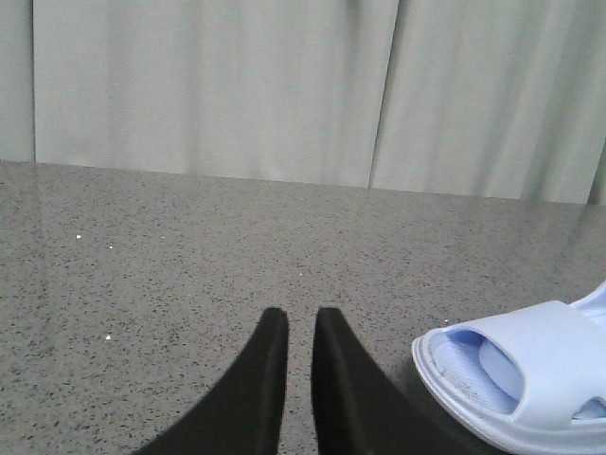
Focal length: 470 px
From the camera, how far is the surface at (187, 191)? Roughly is fine. -> It's about 22 inches away.
From the camera, how far is the surface at (294, 247)? Roughly is fine. -> It's about 18 inches away.
From the camera, how far is the surface at (465, 440)? Roughly is fine. -> It's about 11 inches away.
From the camera, how far is the surface at (484, 139)? Roughly is fine. -> It's about 28 inches away.
From the camera, how far is the surface at (438, 46)? Roughly is fine. -> It's about 24 inches away.
From the camera, how far is the surface at (178, 139)? Roughly is fine. -> It's about 23 inches away.
